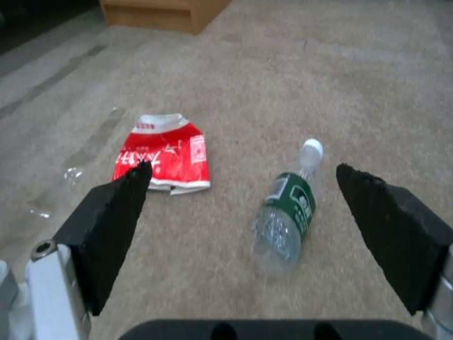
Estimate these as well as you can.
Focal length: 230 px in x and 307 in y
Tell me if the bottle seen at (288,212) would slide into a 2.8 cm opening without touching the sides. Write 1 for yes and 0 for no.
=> 0
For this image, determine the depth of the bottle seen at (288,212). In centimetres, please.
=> 25.3 cm
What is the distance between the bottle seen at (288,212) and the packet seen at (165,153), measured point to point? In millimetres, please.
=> 213 mm
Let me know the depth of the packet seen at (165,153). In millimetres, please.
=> 372 mm
